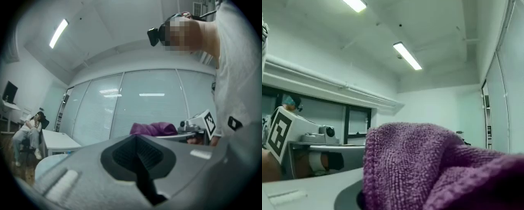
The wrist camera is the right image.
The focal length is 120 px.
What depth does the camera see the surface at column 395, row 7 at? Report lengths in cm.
185.8
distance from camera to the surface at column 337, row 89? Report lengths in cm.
269.0
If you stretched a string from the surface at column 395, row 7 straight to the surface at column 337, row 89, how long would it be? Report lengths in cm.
217.6
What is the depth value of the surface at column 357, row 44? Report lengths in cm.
295.4
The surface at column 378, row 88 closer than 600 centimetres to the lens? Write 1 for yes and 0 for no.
1
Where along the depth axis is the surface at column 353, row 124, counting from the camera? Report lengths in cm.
361.0
